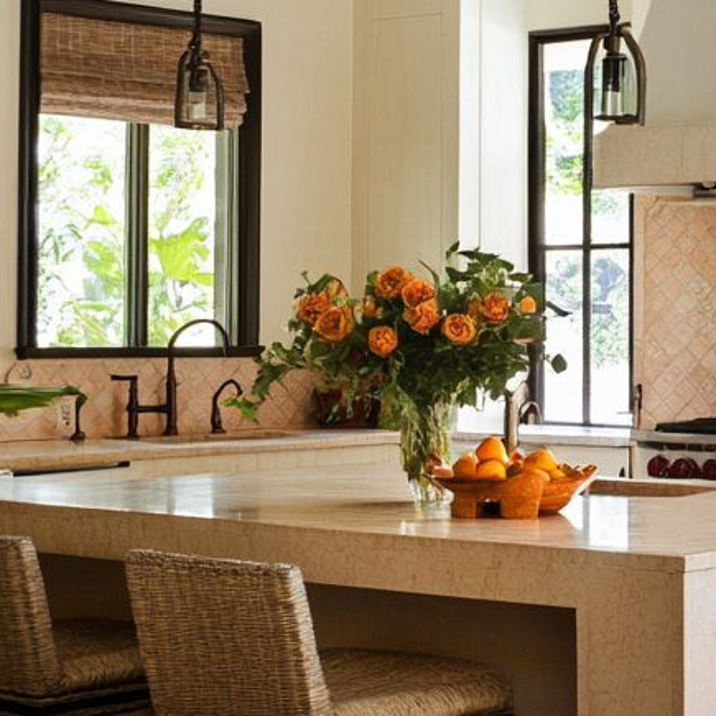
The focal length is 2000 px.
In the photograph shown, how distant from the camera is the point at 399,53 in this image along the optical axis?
26.1 feet

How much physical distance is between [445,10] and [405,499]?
3570 mm

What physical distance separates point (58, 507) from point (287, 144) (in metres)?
3.56

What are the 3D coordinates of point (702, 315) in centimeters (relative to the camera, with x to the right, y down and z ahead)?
(128, -16, 738)

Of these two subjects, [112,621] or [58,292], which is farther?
[58,292]

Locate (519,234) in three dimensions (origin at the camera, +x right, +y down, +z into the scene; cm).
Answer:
(65, -50, 810)

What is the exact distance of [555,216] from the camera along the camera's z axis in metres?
8.17

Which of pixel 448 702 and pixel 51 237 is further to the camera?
pixel 51 237

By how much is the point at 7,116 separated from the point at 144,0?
0.73m

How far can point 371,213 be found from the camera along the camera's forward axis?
8.06m

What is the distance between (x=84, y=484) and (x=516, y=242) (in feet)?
11.0

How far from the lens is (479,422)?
317 inches

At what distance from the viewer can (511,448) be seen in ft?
14.8

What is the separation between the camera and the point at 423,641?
14.2ft

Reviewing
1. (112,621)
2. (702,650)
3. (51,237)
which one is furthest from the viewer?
(51,237)

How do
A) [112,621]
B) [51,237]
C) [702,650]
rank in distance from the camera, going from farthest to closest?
[51,237] → [112,621] → [702,650]

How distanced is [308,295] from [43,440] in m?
2.69

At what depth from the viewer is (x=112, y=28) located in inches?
285

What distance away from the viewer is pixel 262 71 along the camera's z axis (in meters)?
7.77

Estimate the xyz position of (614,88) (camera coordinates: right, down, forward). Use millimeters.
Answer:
(593, -624, 4600)

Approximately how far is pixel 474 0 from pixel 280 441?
1992 millimetres

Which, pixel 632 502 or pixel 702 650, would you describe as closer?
pixel 702 650

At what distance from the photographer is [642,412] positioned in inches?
298
